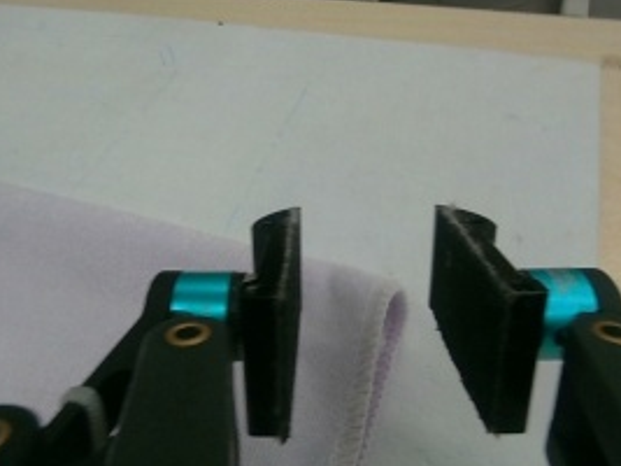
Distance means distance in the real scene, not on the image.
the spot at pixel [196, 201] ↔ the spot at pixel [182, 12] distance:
19.8 centimetres
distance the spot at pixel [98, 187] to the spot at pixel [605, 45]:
26.9 centimetres
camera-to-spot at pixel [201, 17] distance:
32.8 centimetres
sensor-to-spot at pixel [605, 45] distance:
27.2 centimetres
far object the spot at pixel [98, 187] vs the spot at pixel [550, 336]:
the spot at pixel [98, 187]
